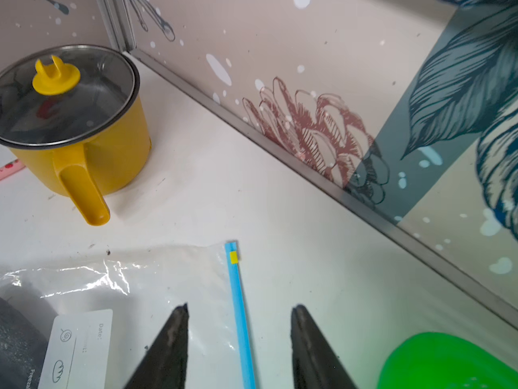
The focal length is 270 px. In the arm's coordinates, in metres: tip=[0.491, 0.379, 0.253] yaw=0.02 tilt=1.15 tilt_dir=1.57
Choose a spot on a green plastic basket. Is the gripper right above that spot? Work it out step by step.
Green plastic basket: at (440, 369)
Spot straight below the gripper: (227, 373)
Gap right in the image: about 0.176 m
Gap up in the image: about -0.001 m
Image right, in the arm's axes = (cos(yaw), sin(yaw)) = (cos(0.02), sin(0.02)) = (1.000, 0.020)
Image up, in the arm's axes = (-sin(yaw), cos(yaw)) = (-0.020, 1.000)
Move = gap right * image right + gap up * image up = 0.176 * (1.000, 0.020) + (-0.001) * (-0.020, 1.000) = (0.176, 0.003) m
Target = tip + move = (0.491, 0.379) + (0.176, 0.003) = (0.667, 0.382) m
Distance to move = sqrt(0.176^2 + 0.003^2) = 0.176 m
Lined up (within 0.02 m)? 0.176 >= 0.02, so no
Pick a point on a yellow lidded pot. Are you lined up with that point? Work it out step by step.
Yellow lidded pot: at (106, 160)
Spot straight below the gripper: (227, 373)
Gap right in the image: about -0.155 m
Gap up in the image: about 0.185 m
Image right, in the arm's axes = (cos(yaw), sin(yaw)) = (cos(0.02), sin(0.02)) = (1.000, 0.020)
Image up, in the arm's axes = (-sin(yaw), cos(yaw)) = (-0.020, 1.000)
Move = gap right * image right + gap up * image up = -0.155 * (1.000, 0.020) + 0.185 * (-0.020, 1.000) = (-0.159, 0.182) m
Target = tip + move = (0.491, 0.379) + (-0.159, 0.182) = (0.332, 0.561) m
Distance to move = sqrt((-0.159)^2 + 0.182^2) = 0.242 m
Lined up (within 0.02 m)? 0.242 >= 0.02, so no
